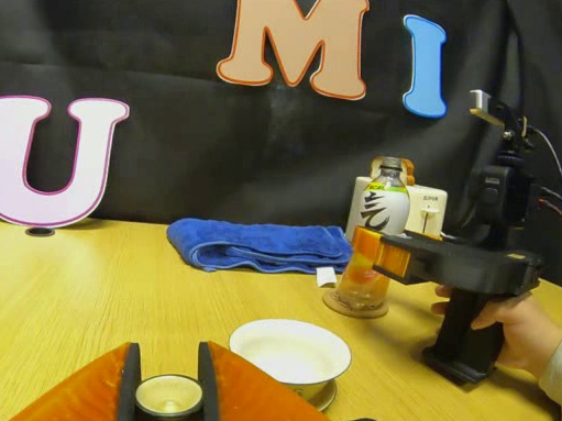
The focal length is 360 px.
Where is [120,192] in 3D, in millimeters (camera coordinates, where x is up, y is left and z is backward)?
(39, 315, -641)

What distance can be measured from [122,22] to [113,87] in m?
0.156

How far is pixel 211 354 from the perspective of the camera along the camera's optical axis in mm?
141

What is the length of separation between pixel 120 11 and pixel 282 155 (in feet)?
1.561

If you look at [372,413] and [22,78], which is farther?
[22,78]

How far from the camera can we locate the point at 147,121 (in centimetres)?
62.0

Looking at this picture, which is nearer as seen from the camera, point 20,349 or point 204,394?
point 204,394

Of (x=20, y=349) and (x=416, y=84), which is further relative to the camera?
(x=416, y=84)

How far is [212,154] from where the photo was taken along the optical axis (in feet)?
2.252

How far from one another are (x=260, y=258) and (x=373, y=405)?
320 millimetres

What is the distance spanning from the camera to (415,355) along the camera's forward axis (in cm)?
31.9

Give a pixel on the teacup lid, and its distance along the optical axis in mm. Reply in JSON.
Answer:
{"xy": [169, 396], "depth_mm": 103}

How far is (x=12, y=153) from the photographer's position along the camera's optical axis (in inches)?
20.10

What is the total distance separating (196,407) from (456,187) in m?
0.985

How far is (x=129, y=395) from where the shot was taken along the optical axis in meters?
0.096

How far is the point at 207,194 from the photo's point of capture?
2.320ft

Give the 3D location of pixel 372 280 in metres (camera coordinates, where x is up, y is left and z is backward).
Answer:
(-0.093, -0.113, -0.406)

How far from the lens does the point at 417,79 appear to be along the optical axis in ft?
2.653

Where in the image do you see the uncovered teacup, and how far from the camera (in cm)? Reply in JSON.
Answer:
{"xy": [290, 351], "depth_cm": 21.9}
